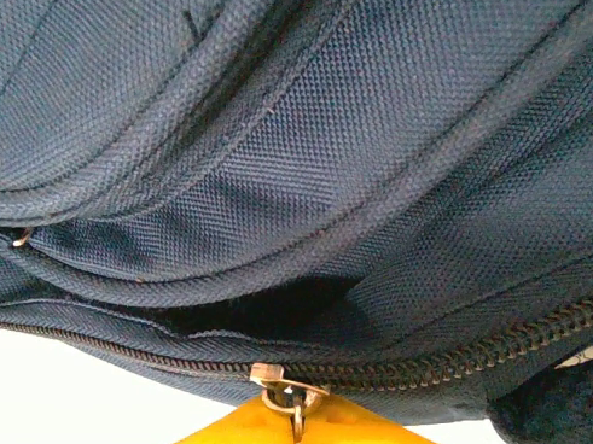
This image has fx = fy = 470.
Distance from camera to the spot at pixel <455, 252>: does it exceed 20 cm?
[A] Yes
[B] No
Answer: [B] No
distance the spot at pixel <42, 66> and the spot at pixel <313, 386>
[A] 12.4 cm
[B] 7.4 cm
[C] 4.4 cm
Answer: [B] 7.4 cm
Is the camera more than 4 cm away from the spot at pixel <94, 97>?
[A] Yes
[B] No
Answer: [A] Yes
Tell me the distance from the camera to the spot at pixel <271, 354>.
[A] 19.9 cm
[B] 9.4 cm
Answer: [B] 9.4 cm
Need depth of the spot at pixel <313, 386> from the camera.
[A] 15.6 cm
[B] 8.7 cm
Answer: [B] 8.7 cm
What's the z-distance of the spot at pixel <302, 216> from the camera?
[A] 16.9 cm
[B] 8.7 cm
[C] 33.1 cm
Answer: [B] 8.7 cm
